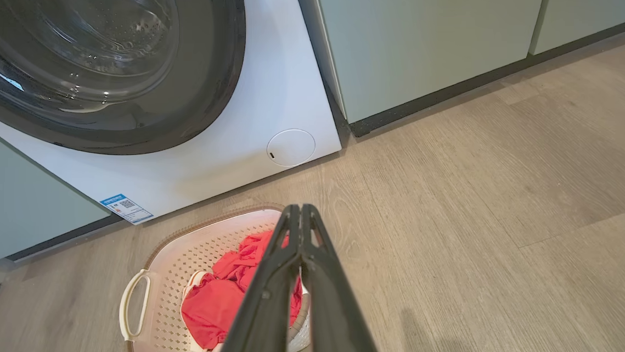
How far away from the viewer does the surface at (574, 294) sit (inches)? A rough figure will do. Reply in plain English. Seen from the camera, the surface at (574, 294) lies at a depth of 15 inches.
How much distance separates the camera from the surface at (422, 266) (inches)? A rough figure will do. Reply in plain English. The depth of the surface at (422, 266) is 19 inches.
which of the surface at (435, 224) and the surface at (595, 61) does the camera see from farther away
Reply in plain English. Seen from the camera, of the surface at (435, 224) and the surface at (595, 61) the further one is the surface at (595, 61).
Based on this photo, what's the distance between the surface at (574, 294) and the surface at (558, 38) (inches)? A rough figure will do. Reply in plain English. As the crow flies, the surface at (574, 294) to the surface at (558, 38) is 21 inches.
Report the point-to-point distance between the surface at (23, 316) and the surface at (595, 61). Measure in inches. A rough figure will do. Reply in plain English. From the surface at (23, 316) to the surface at (595, 61) it is 64 inches.
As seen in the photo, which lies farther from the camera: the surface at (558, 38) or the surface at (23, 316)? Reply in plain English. In this photo, of the surface at (558, 38) and the surface at (23, 316), the more distant one is the surface at (23, 316).
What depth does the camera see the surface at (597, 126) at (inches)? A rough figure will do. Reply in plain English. Measured from the camera, the surface at (597, 126) is 21 inches away.
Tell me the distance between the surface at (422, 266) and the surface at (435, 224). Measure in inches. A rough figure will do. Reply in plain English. The real-world distance between the surface at (422, 266) and the surface at (435, 224) is approximately 3 inches.
